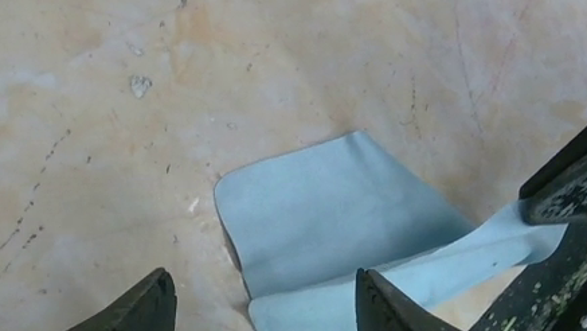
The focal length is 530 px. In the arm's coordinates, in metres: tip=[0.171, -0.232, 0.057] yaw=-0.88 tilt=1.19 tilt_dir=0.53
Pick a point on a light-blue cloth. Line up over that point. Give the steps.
Light-blue cloth: pixel (343, 230)
Going straight down, the gripper lands at: (218, 304)
Error right in the picture: about 0.053 m
Error up in the picture: about 0.033 m
Picture right, in the arm's axes = (cos(yaw), sin(yaw)) = (cos(-0.88), sin(-0.88)) = (0.637, -0.771)
Picture up, in the arm's axes = (-sin(yaw), cos(yaw)) = (0.771, 0.637)
Move = error right * picture right + error up * picture up = 0.053 * (0.637, -0.771) + 0.033 * (0.771, 0.637) = (0.059, -0.020) m
Goal = tip + move = (0.171, -0.232) + (0.059, -0.020) = (0.230, -0.252) m
Length of the move = sqrt(0.059^2 + (-0.020)^2) = 0.062 m
Lined up before the move (within 0.02 m)? 0.062 >= 0.02, so no
